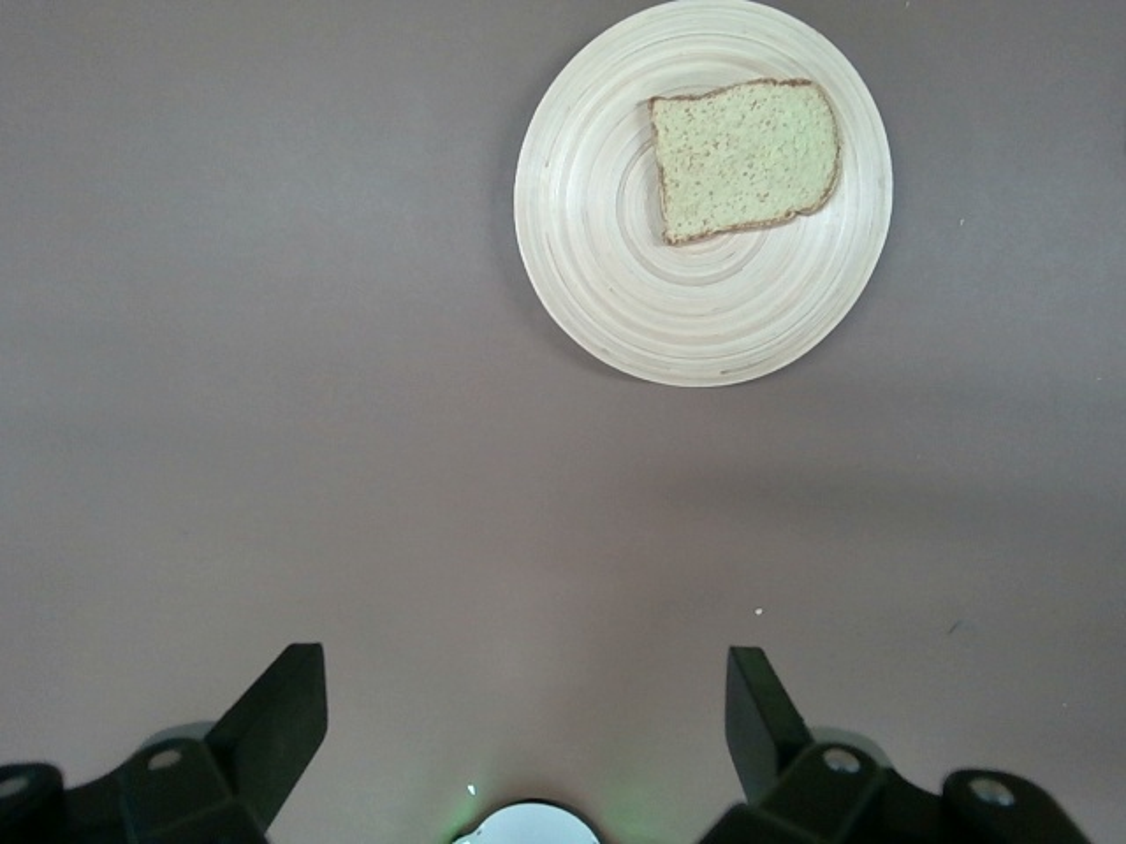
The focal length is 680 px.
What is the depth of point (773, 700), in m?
0.12
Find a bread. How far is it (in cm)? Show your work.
Position in the image: (748, 150)
Endpoints: (659, 172), (839, 140)
Apparent size = sqrt((839 - 659)^2 + (172 - 140)^2) = 183 px
True size: about 14.2 cm
Depth = focal length * true size / apparent size = 680 * 14.2 / 183 = 52.8 cm
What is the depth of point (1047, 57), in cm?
54.8
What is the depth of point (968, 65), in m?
0.56
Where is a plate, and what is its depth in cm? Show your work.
Position in the image: (725, 308)
Endpoints: (514, 193), (891, 193)
Apparent size = 891 - 514 = 377 px
True size: about 30.4 cm
Depth = focal length * true size / apparent size = 680 * 30.4 / 377 = 54.8 cm
